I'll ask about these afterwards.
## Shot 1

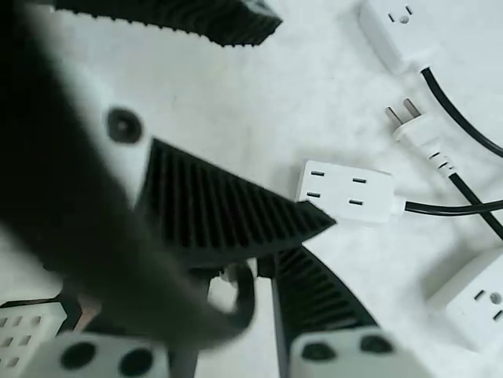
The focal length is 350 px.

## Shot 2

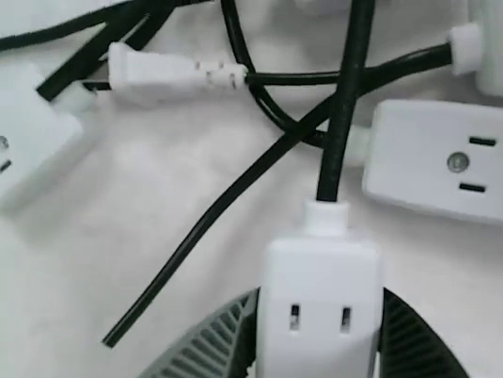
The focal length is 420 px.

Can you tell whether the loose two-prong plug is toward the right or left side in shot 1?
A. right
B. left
A
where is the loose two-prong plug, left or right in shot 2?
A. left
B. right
A
